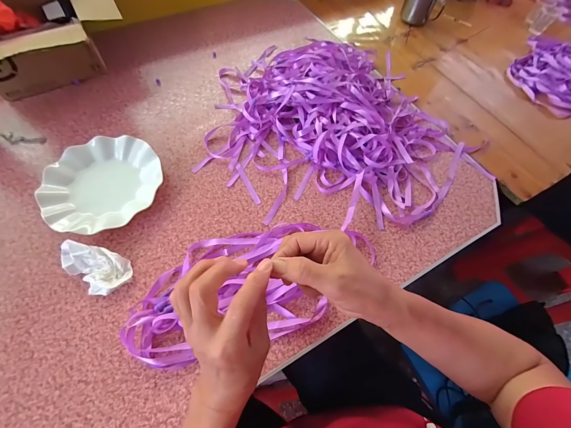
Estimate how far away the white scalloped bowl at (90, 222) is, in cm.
46.1
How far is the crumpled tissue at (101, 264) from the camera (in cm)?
39.7
